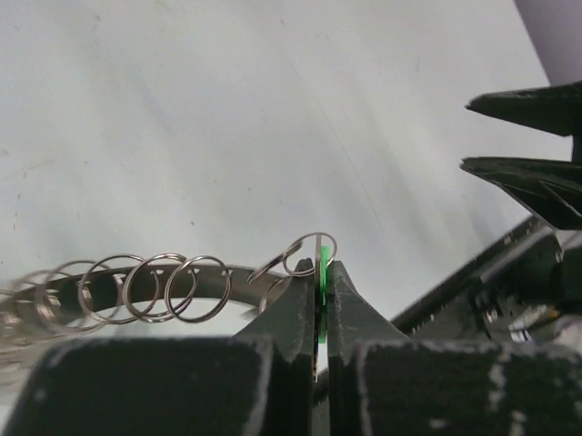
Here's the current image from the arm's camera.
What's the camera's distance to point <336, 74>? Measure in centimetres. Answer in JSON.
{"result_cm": 48.6}

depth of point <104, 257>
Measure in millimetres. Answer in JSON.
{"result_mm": 374}

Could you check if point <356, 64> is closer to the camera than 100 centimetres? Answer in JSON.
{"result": true}

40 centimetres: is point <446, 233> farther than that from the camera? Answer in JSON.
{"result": true}

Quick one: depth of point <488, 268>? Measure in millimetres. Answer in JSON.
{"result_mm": 526}

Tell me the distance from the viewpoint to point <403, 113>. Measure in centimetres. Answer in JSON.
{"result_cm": 51.3}

